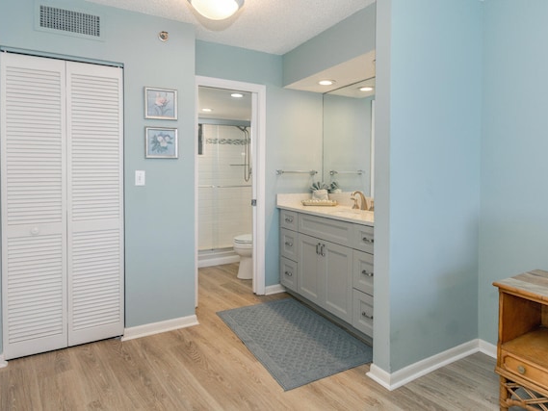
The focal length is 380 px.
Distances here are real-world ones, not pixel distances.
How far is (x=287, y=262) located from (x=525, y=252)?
2.01m

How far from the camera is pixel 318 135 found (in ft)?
13.0

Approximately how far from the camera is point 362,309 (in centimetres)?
263

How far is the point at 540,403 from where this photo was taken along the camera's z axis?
1.71 meters

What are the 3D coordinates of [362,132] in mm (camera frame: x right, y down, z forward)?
(828, -683, 3487)

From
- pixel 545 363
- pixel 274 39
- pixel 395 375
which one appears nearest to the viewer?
pixel 545 363

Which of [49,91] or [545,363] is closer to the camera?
[545,363]

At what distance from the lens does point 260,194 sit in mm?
3670

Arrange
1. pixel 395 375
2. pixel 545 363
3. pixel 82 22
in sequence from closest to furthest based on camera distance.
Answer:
pixel 545 363, pixel 395 375, pixel 82 22

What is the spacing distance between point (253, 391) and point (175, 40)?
249cm

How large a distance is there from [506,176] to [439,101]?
0.64 metres

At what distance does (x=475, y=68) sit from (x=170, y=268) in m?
2.58

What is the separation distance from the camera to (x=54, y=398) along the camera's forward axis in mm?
2068

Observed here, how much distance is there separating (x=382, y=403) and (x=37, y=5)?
3.16 metres

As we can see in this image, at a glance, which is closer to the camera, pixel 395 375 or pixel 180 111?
pixel 395 375

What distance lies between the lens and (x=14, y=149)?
2.42m

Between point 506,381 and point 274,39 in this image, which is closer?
point 506,381

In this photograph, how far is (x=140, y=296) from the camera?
285 cm

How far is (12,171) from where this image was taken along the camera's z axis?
94.9 inches

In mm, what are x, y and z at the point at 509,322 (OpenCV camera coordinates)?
(1206, 600, 1886)

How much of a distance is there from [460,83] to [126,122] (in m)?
2.29

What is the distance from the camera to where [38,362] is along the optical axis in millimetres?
2456

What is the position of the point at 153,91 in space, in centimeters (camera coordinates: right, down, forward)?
(-89, -84, 280)
